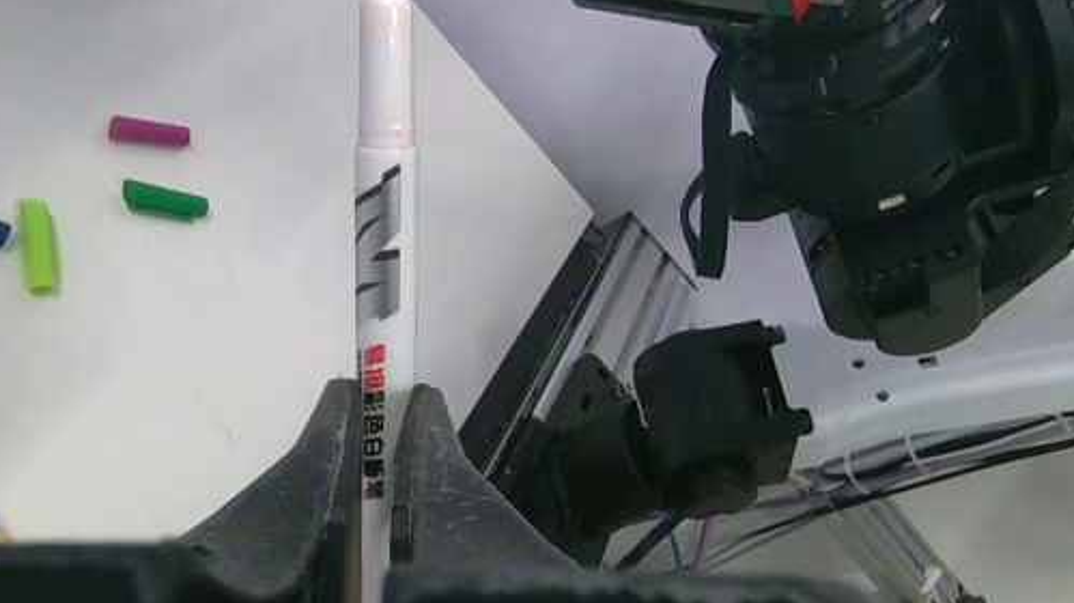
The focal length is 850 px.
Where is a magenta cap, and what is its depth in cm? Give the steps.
Pixel: (149, 130)
Edges: (108, 128), (189, 137)
Size in the image = sqrt((189 - 108)**2 + (137 - 128)**2) = 81 px
Physical size ~ 4.1 cm
Depth = focal length * physical size / size in the image = 850 * 4.1 / 81 = 43.0 cm
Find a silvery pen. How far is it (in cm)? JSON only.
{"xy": [384, 151], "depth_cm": 12.4}
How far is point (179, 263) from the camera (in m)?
0.41
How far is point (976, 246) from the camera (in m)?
0.24
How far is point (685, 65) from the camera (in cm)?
64.4
